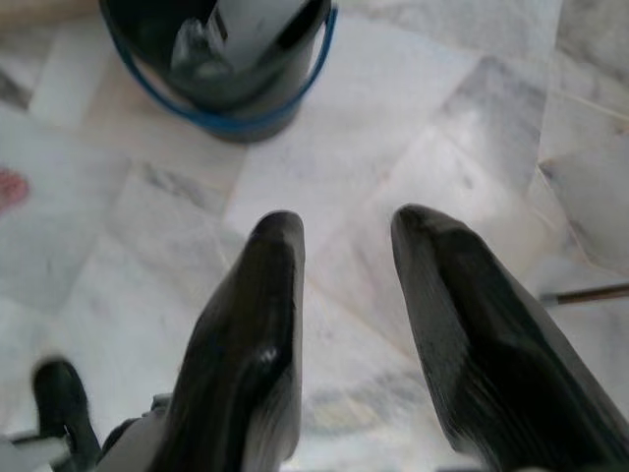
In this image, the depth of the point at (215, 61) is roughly 27.4 in.
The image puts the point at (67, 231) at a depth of 27.9 in.
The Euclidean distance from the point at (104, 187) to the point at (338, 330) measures 19.4 in.
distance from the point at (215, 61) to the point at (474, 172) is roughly 20.2 in
